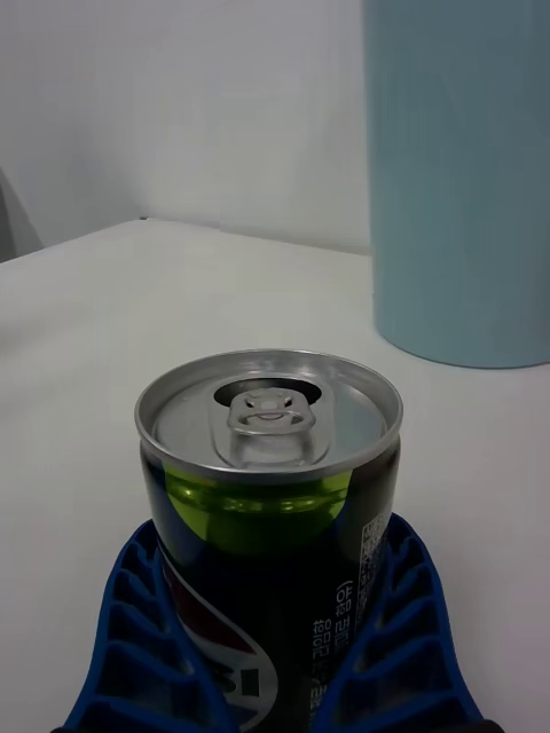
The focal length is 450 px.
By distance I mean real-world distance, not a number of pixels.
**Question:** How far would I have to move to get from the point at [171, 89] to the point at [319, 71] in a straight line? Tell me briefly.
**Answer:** That's roughly 0.250 m.

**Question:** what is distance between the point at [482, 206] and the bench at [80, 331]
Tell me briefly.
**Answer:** About 0.338 m.

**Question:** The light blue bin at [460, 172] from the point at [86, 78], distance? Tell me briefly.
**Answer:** approx 0.726 m

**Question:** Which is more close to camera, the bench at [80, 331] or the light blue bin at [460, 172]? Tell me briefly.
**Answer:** The closer one is the light blue bin.

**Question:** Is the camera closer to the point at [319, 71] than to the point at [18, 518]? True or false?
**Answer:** false

